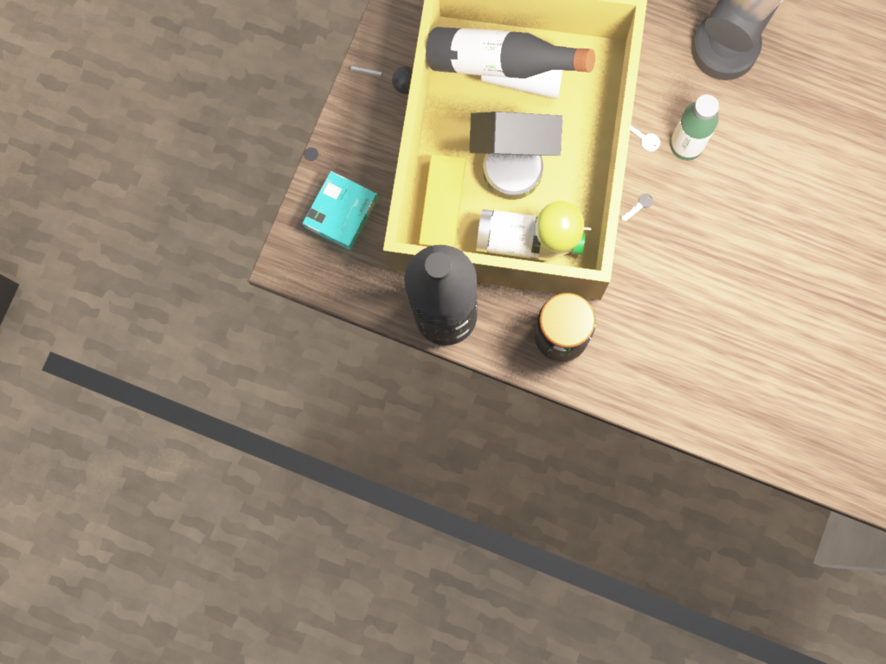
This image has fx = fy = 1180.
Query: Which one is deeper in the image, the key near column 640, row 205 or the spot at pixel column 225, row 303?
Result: The spot at pixel column 225, row 303, by depth.
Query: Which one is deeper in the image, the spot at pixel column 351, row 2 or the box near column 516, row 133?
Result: The spot at pixel column 351, row 2, by depth.
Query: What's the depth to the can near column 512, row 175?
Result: The can near column 512, row 175 sits about 1.66 metres away.
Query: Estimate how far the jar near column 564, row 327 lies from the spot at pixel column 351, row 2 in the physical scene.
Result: roughly 1.39 metres
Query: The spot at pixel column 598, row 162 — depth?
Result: Its depth is about 1.69 metres.
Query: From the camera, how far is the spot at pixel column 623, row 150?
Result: 1.58 metres or so.
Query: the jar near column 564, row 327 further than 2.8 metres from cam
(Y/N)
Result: N.
